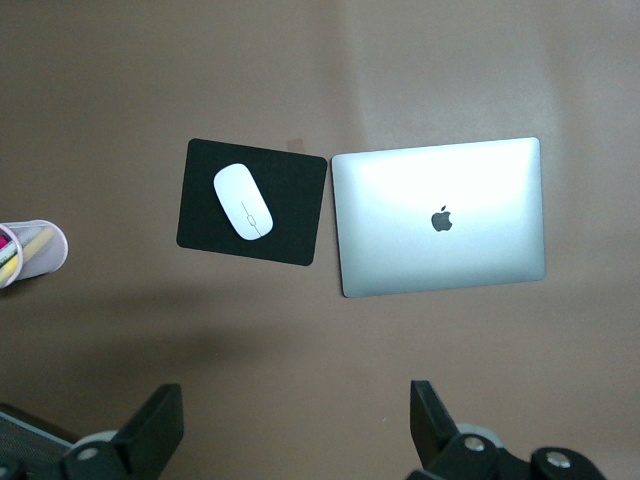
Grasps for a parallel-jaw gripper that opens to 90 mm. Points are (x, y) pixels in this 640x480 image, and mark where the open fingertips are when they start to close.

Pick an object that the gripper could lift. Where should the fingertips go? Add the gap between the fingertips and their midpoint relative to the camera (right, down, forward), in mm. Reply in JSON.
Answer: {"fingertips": [[221, 213], [267, 190]], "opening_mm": 76, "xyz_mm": [-115, -62, 566]}

